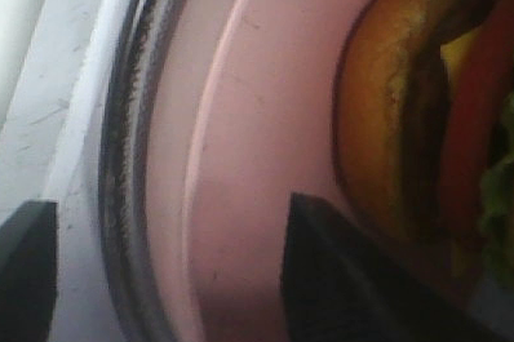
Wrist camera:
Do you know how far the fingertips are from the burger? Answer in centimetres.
10.8 cm.
